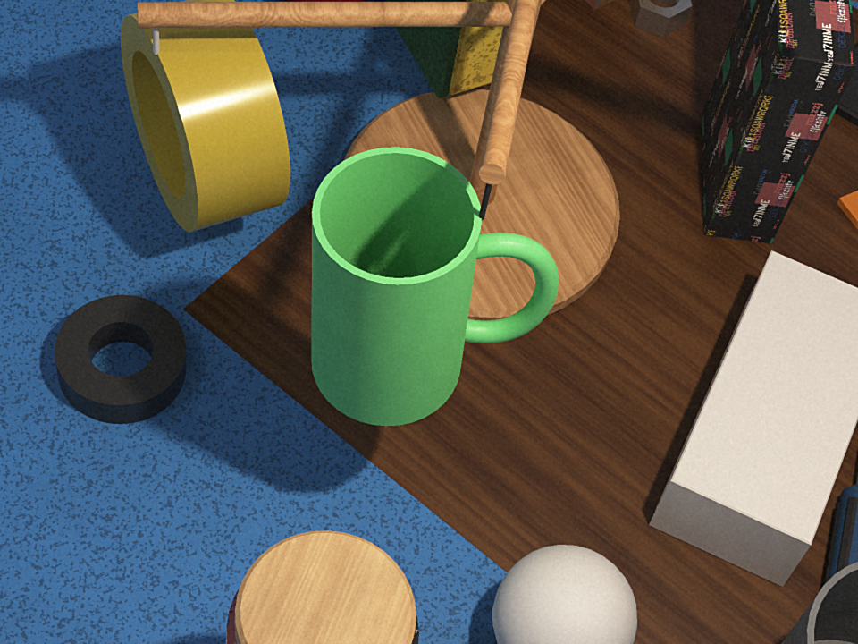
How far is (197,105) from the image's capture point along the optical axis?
2.701 ft

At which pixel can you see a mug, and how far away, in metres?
(409, 322), 0.700 metres

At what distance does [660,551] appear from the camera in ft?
2.854

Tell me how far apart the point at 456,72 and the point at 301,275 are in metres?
0.141

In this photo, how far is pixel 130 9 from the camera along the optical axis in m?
1.022

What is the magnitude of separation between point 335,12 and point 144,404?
21.5 cm

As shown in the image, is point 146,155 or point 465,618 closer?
point 465,618

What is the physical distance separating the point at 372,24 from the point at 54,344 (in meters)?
0.235

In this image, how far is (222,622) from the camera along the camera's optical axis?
82.4 centimetres

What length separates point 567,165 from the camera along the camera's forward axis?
3.206ft

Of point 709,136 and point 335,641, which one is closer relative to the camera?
point 335,641

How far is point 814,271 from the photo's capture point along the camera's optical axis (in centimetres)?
91.2

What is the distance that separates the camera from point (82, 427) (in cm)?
87.1

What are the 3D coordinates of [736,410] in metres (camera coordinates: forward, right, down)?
(0.861, 0.151, 0.043)

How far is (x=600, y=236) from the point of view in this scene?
953mm

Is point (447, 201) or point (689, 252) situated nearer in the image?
point (447, 201)

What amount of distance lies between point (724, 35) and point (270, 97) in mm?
349

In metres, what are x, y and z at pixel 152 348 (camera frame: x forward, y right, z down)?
(0.885, -0.140, 0.013)
